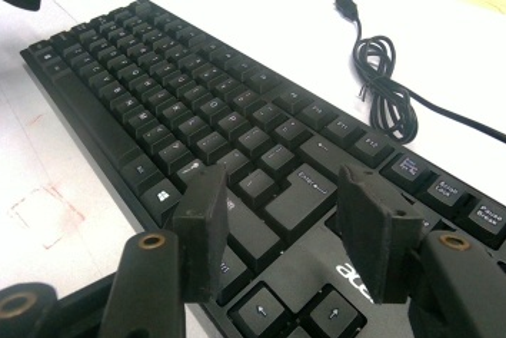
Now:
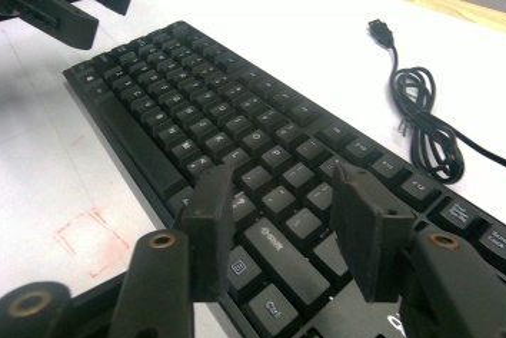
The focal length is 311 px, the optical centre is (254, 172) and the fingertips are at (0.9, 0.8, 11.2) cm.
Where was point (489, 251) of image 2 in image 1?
[436, 200]
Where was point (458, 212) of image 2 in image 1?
[408, 166]
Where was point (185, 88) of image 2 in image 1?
[145, 62]
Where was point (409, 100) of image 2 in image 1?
[370, 68]
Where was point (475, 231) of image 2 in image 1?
[424, 183]
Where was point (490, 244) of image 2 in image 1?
[438, 193]
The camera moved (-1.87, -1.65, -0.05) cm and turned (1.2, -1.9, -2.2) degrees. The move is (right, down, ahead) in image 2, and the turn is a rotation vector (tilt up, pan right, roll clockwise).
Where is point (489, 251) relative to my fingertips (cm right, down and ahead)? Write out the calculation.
In image 1: (436, 200)
Lens distortion: small
Corrected for the turn = (436, 200) rotated by (-1.2, 1.9, 2.2) degrees = (449, 215)
Parallax in x = 449 - 489 = -40 px
Pixels from centre = 449 - 254 = 195 px
Depth = (focal length · move right - pixels from centre · move ahead) / parallax = (311 · (-1.87) - 195 · (-0.05)) / (-40) = (-581.57 - (-9.75)) / (-40) = -571.82 / (-40) = 14.3 cm
Right of the camera = (x - centre x) · depth / focal length = (489 - 254) · 14.3 / 311 = 10.8 cm
Down from the camera = (y - centre y) · depth / focal length = (251 - 172) · 14.3 / 311 = 3.6 cm
Offset = (right, down, depth) - fingertips = (10.8, 3.6, 14.3) - (0.9, 0.8, 11.2) = (9.9, 2.8, 3.1) cm
Would closing now pinch that exact spot? no
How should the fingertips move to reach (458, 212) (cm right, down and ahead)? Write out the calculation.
In image 1: (408, 166)
Lens distortion: small
Corrected for the turn = (408, 166) rotated by (-1.2, 1.9, 2.2) degrees = (421, 179)
Parallax in x = 421 - 458 = -37 px
Pixels from centre = 421 - 254 = 167 px
Depth = (focal length · move right - pixels from centre · move ahead) / parallax = (311 · (-1.87) - 167 · (-0.05)) / (-37) = (-581.57 - (-8.35)) / (-37) = -573.22 / (-37) = 15.5 cm
Right of the camera = (x - centre x) · depth / focal length = (458 - 254) · 15.5 / 311 = 10.2 cm
Down from the camera = (y - centre y) · depth / focal length = (212 - 172) · 15.5 / 311 = 2.0 cm
Offset = (right, down, depth) - fingertips = (10.2, 2.0, 15.5) - (0.9, 0.8, 11.2) = (9.3, 1.2, 4.3) cm
Would closing now pinch that exact spot? no
